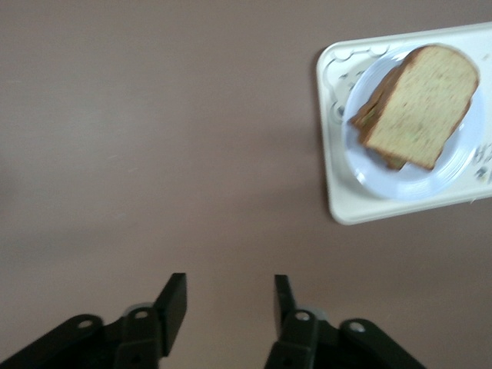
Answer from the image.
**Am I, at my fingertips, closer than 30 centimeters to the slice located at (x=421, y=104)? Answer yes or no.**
No

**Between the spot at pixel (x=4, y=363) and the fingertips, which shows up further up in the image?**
The fingertips

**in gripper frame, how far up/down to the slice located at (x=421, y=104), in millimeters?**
149 millimeters up

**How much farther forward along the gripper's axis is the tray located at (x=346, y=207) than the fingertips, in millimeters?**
Roughly 311 millimeters

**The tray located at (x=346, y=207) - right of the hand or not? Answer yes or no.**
Yes

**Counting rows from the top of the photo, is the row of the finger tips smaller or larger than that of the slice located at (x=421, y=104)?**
Larger

